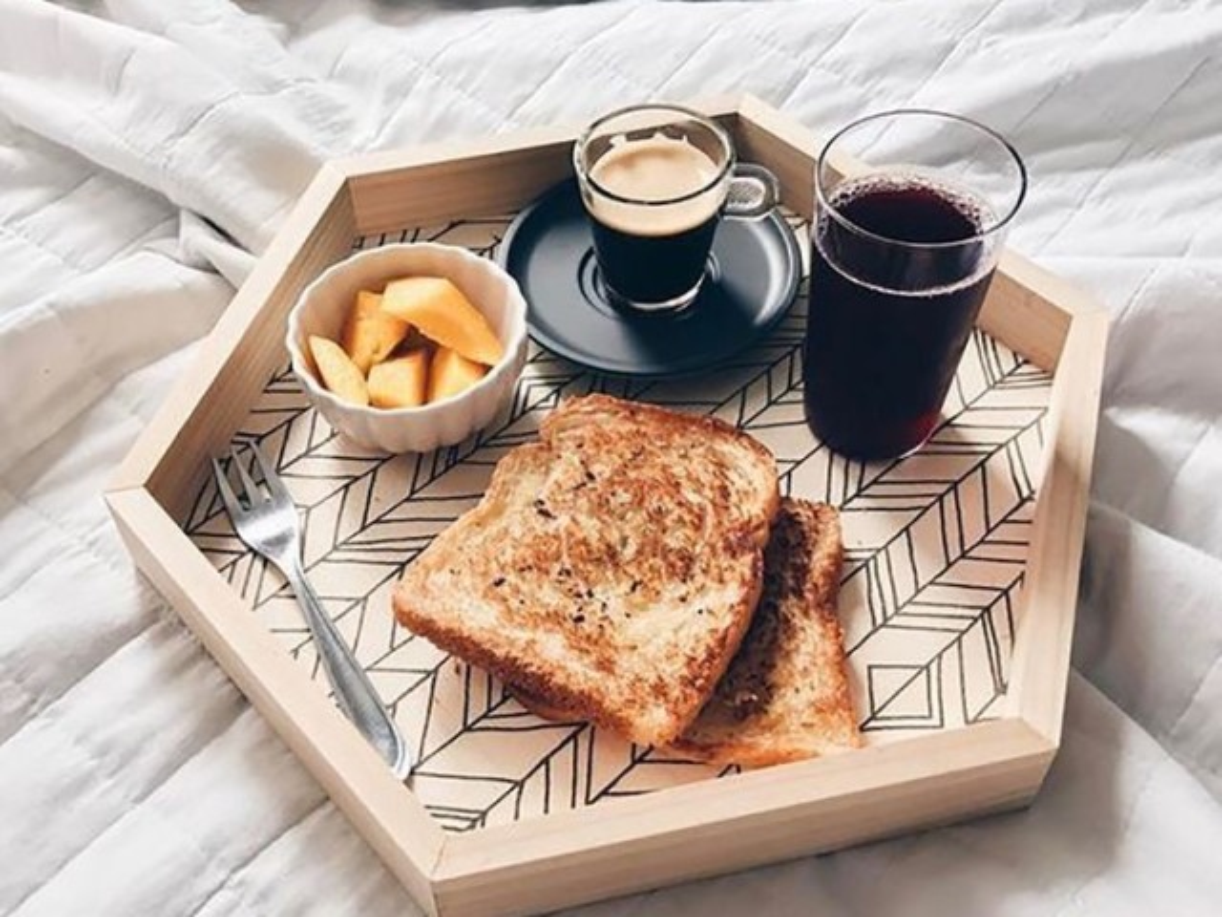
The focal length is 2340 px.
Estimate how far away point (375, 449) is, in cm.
94.1
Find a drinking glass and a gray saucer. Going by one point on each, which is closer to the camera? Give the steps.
Drinking glass: at (900, 270), depth ≈ 87.0 cm
Gray saucer: at (631, 335), depth ≈ 97.3 cm
Comparison: 87.0 < 97.3
Answer: drinking glass
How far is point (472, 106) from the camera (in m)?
1.11
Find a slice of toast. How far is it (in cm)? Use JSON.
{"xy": [608, 564], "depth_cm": 87.6}
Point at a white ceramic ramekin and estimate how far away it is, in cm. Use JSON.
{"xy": [426, 417], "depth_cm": 91.1}
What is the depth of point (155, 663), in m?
0.90
